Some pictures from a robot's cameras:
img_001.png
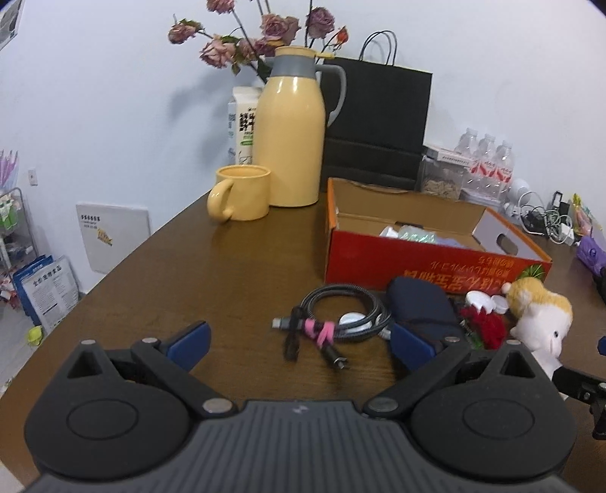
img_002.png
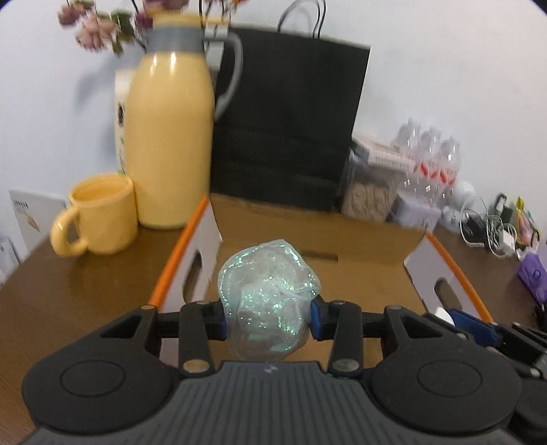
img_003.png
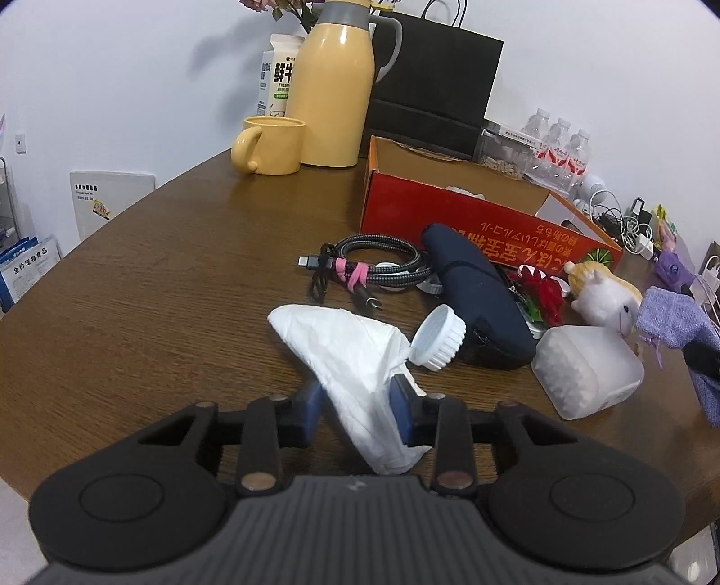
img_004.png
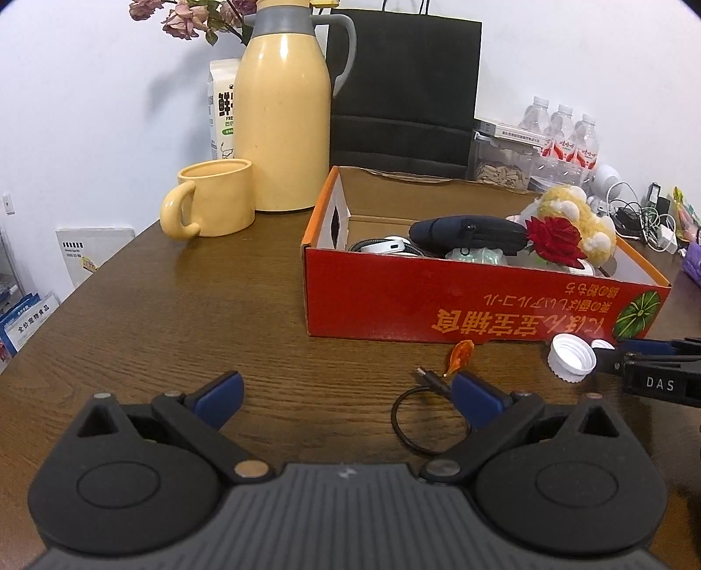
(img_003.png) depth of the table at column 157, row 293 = 0.215 m.
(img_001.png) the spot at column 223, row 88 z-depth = 0.673 m.
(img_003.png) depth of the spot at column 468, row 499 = 0.056 m.
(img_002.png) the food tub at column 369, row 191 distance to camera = 0.458 m.
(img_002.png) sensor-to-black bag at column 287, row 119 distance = 0.421 m.
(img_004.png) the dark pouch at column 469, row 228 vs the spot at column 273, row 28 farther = The spot at column 273, row 28.
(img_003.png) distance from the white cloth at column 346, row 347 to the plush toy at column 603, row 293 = 0.230 m.
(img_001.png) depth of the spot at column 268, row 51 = 0.457 m.
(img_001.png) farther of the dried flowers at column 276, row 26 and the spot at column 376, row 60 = The spot at column 376, row 60.
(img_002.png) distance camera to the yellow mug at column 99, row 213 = 0.261 m.
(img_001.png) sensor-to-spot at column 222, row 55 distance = 0.441 m.
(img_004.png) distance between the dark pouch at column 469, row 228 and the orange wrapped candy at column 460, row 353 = 0.096 m.
